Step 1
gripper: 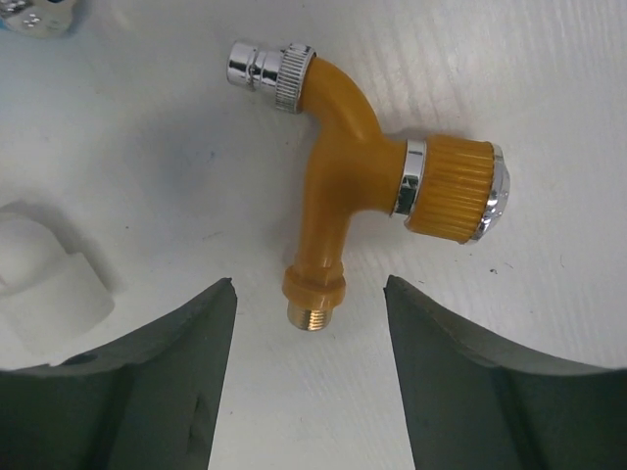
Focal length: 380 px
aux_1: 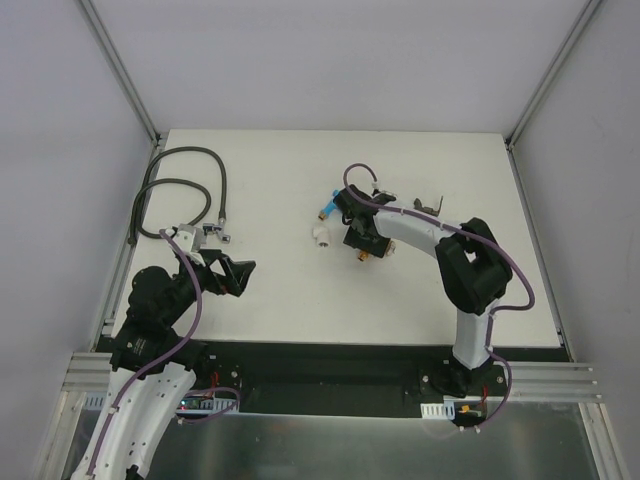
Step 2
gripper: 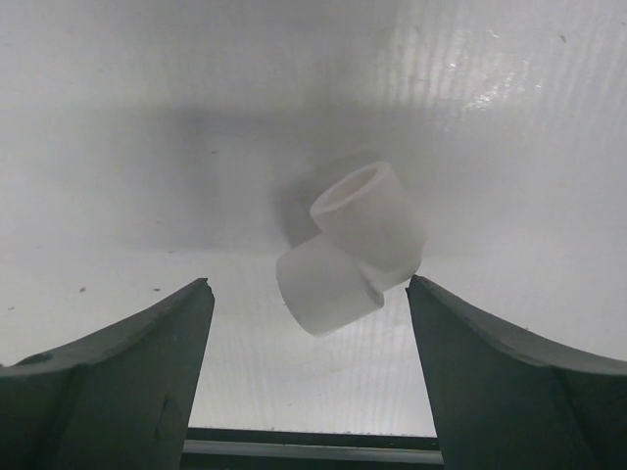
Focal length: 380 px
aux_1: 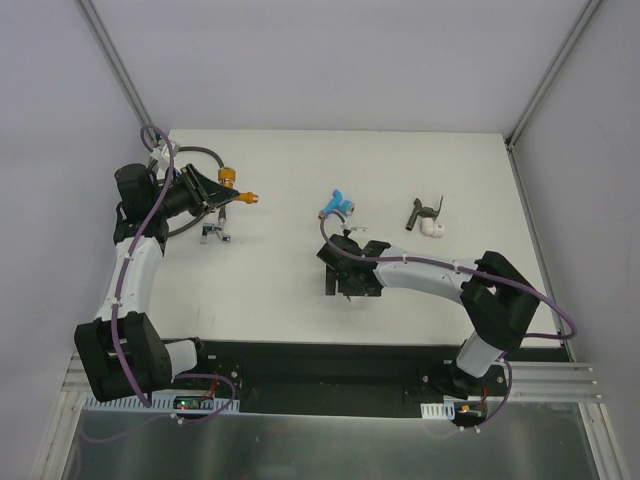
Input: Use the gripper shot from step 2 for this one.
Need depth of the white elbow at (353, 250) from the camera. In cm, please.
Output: 13.9
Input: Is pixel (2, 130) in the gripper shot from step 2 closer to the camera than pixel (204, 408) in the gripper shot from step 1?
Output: No
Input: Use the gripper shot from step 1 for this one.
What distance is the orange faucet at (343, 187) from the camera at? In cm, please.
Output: 13.9
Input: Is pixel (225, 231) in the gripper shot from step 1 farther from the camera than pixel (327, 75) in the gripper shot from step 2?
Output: Yes
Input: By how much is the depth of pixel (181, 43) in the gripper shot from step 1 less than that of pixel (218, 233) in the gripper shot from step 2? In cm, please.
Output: 2.5
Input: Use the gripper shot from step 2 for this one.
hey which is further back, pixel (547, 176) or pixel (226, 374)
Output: pixel (226, 374)
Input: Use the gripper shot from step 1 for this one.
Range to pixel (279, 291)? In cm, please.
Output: 18.4
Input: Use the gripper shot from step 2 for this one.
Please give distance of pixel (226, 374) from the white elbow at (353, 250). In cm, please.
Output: 11.3
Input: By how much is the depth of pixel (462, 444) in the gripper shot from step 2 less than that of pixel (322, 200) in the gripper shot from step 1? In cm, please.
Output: 4.7
